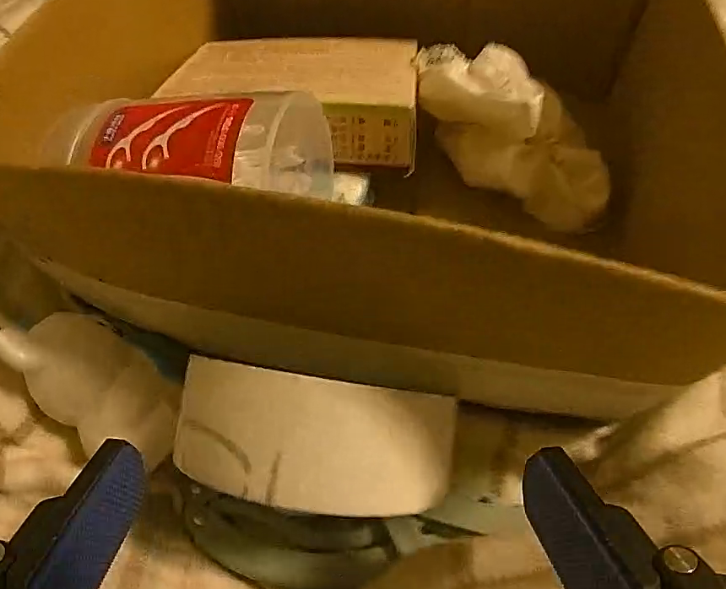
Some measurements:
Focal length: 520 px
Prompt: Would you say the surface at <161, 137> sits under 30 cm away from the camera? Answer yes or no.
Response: Yes.

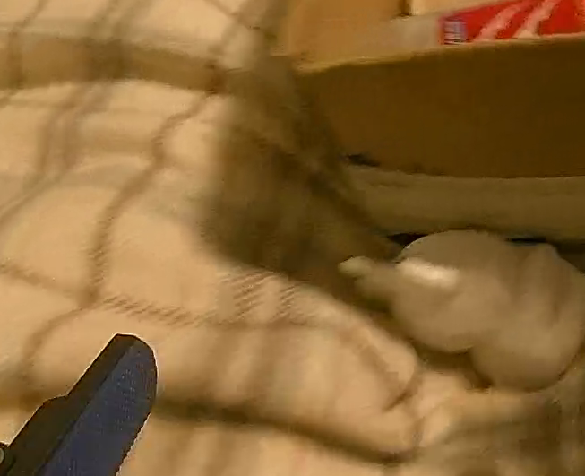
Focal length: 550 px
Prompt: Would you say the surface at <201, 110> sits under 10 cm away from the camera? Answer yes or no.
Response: No.

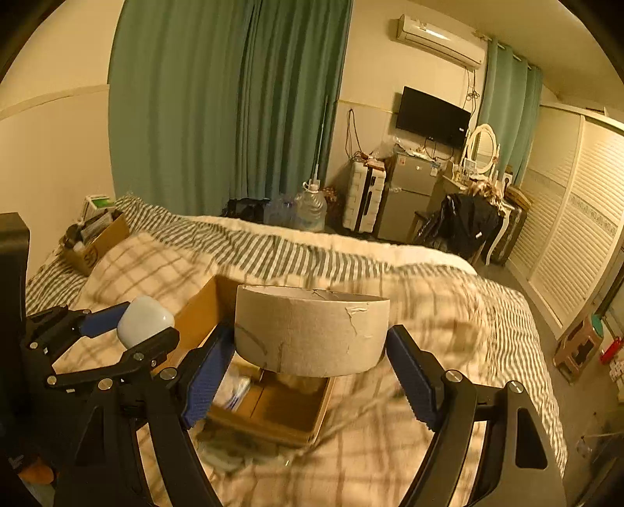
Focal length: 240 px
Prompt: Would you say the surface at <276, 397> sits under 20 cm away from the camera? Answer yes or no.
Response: No.

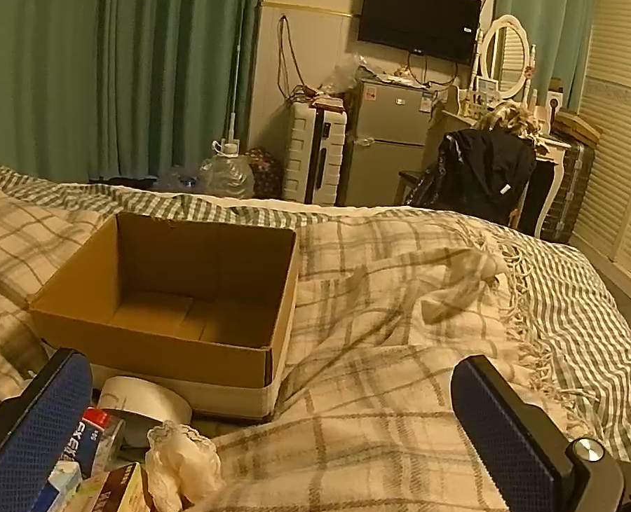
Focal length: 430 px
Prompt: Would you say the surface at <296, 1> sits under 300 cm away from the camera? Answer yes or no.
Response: Yes.

